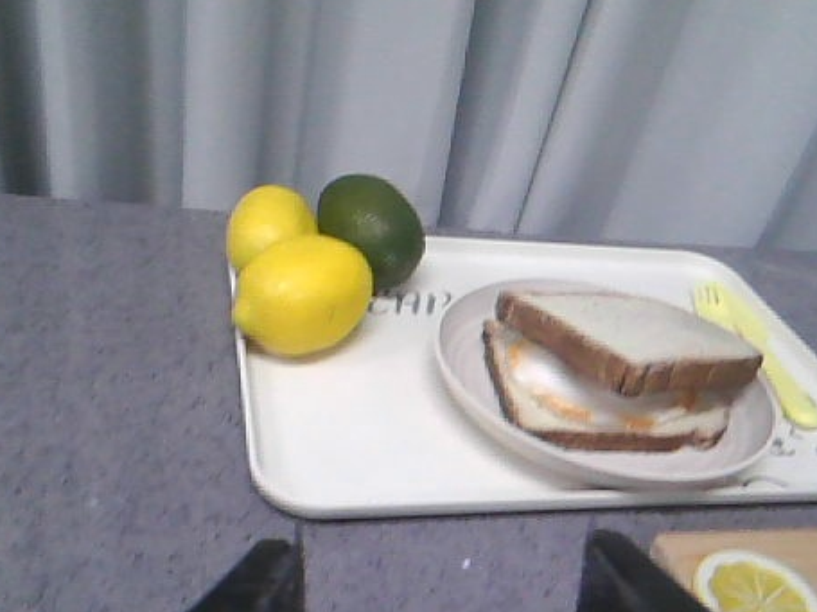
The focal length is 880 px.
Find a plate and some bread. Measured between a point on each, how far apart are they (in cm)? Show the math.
Plate: at (749, 435), depth ≈ 48.8 cm
Bread: at (638, 345), depth ≈ 45.8 cm
Offset across the image ≈ 8.3 cm
Depth offset = 48.8 − 45.8 = 3.0 cm
Total distance = √(offset across the image² + depth offset²) = √(8.3² + 3.0²) = 8.8 cm
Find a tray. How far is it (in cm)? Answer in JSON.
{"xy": [358, 433], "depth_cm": 45.5}
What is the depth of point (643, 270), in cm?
65.5
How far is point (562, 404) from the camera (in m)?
0.463
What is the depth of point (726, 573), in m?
0.401
